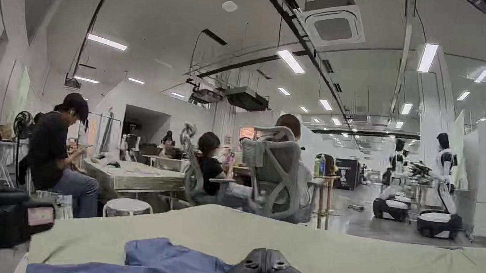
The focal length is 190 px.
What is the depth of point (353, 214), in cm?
353.3
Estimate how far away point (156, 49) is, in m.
5.68
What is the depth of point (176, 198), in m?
2.09
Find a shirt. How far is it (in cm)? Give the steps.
Position in the image: (209, 166)
Edge pixels: (209, 157), (216, 194)
Size in the image = √((216 - 209)² + (194 - 157)²) = 38 px
Real size ≈ 36.3 cm
Distance from the camera = focal length × real size / size in the image = 190 × 36.3 / 38 = 181.5 cm
